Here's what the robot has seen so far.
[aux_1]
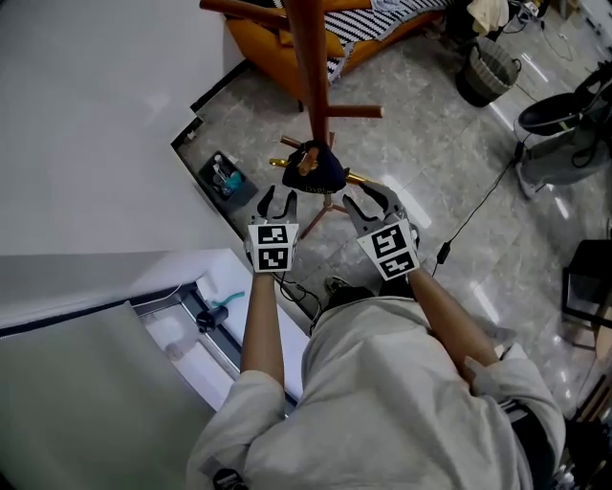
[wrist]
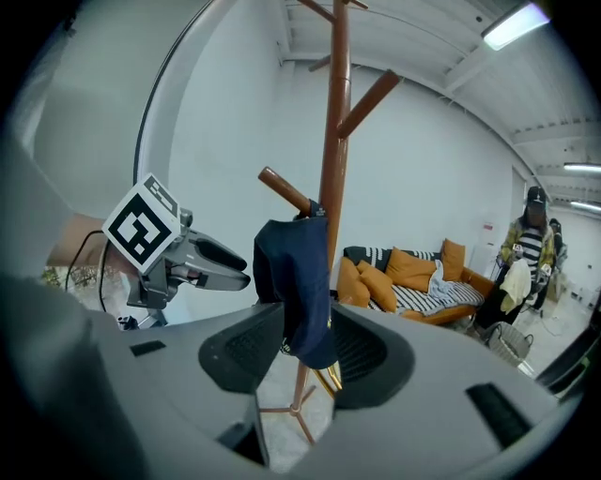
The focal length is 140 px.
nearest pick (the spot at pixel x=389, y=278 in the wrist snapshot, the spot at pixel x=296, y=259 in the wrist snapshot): The spot at pixel x=296, y=259 in the wrist snapshot.
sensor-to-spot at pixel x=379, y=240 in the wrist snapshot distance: 1414 millimeters.
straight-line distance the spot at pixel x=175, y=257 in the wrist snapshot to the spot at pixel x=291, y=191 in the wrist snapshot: 154 millimeters.
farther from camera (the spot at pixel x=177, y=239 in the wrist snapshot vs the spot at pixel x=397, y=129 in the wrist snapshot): The spot at pixel x=397, y=129 in the wrist snapshot.
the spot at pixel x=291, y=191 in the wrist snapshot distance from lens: 145 millimeters.
